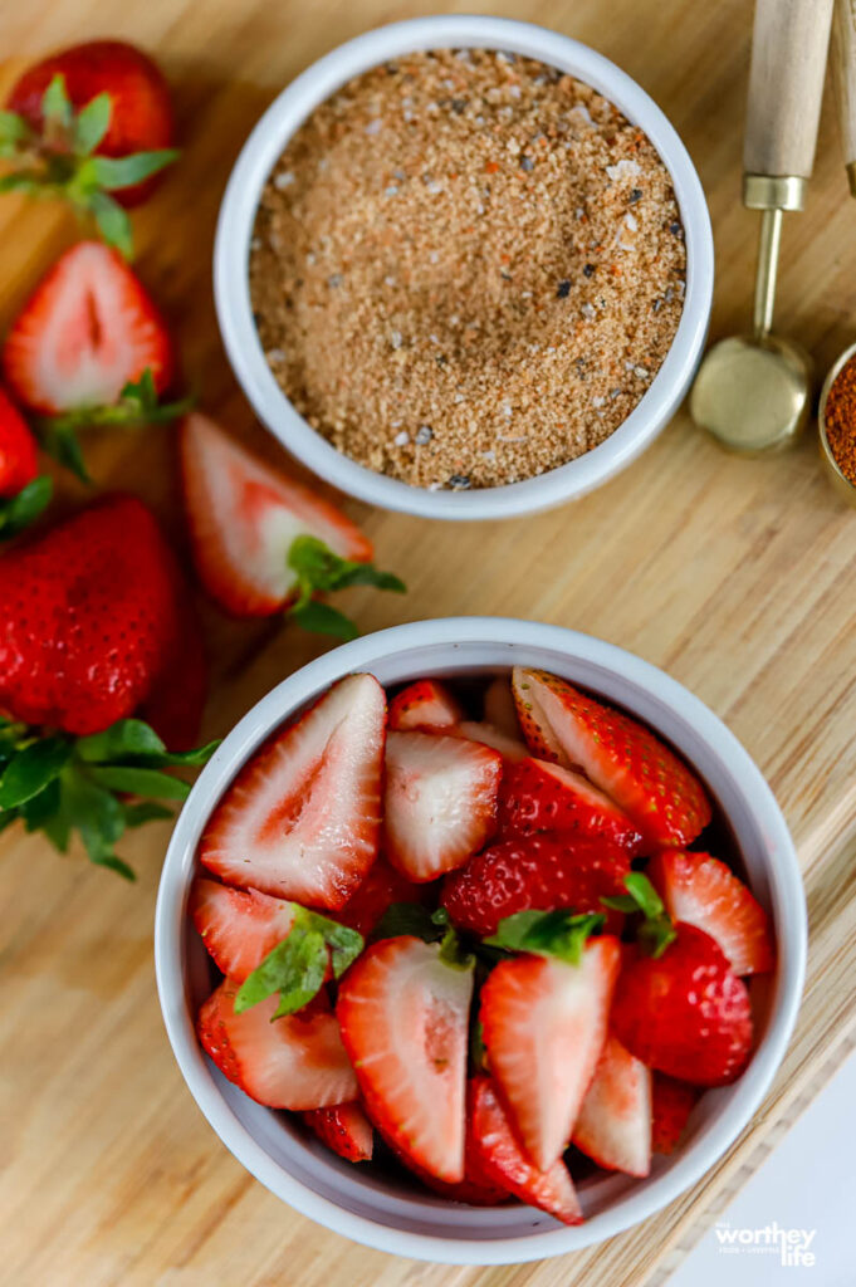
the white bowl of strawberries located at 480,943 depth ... 30.4 cm.
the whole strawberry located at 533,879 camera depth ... 29.5 cm.
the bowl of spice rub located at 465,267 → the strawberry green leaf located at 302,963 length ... 12.6 cm.
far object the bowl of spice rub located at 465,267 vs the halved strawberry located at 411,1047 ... The bowl of spice rub.
